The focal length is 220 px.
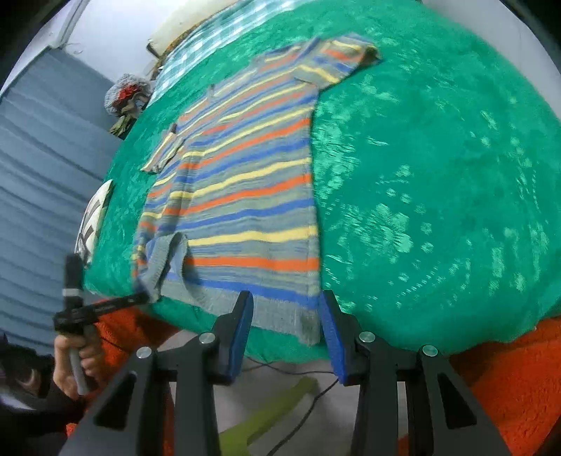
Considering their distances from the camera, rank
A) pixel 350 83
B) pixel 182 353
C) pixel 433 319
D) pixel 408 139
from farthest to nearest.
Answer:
pixel 350 83 > pixel 408 139 > pixel 433 319 > pixel 182 353

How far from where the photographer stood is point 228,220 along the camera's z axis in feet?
0.821

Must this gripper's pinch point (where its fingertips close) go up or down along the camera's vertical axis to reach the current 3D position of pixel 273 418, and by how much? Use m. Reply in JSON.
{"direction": "down", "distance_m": 0.364}

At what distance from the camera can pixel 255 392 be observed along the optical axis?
2.258ft

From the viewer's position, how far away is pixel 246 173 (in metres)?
0.260

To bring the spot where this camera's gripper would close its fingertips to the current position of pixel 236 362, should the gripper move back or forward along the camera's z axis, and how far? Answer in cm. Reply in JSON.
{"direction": "back", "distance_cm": 5.8}

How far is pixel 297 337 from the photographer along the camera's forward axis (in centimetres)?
17.1

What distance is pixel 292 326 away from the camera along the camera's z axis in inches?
6.90

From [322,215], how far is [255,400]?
823mm

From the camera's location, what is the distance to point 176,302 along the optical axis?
266 millimetres

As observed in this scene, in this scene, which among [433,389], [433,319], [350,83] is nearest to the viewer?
[433,389]

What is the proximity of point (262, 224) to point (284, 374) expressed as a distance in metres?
0.655

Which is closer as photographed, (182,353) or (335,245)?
(182,353)

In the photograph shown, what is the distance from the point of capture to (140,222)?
358 mm

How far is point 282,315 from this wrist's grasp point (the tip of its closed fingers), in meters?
0.062

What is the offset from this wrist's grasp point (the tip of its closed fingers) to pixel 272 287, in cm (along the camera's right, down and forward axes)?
(-1.1, 0.7, 6.8)

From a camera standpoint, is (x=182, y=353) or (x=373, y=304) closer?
(x=182, y=353)

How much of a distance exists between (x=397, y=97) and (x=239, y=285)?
0.276 meters

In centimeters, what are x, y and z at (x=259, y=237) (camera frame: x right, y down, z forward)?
(-2.5, -0.3, 22.1)

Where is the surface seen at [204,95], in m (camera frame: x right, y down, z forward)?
(-0.218, -0.396, 0.465)

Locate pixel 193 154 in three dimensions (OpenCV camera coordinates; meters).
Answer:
(-0.164, -0.157, 0.346)

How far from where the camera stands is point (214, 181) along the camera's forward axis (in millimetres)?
289

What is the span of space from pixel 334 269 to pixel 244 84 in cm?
42.7

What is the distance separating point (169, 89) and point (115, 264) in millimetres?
1142

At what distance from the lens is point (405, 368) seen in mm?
61

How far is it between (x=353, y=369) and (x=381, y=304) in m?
0.097

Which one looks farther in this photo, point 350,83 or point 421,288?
point 350,83
